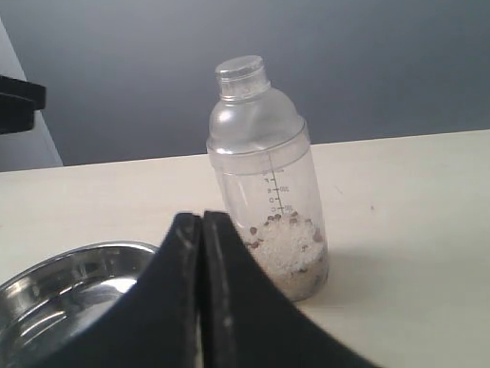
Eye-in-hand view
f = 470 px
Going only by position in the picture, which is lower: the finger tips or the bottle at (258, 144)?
The finger tips
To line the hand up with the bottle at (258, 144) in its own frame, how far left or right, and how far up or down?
39 mm right; 57 mm down
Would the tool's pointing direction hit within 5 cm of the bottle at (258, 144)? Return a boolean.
False
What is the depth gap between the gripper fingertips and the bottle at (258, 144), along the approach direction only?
194 mm
